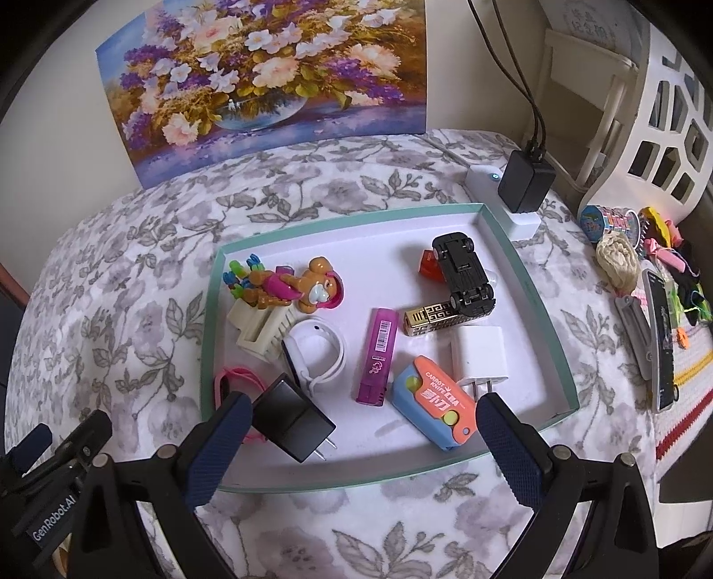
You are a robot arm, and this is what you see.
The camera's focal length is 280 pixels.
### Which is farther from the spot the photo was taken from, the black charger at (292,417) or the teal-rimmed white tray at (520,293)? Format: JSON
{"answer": "teal-rimmed white tray"}

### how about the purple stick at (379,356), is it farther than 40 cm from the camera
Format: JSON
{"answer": false}

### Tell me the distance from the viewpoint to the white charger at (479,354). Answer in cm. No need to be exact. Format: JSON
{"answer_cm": 19}

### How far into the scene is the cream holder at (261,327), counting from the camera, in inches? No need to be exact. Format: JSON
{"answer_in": 8}

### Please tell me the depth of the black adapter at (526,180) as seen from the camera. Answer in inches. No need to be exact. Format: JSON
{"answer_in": 9}

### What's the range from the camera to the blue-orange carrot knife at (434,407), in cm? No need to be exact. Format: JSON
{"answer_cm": 18}

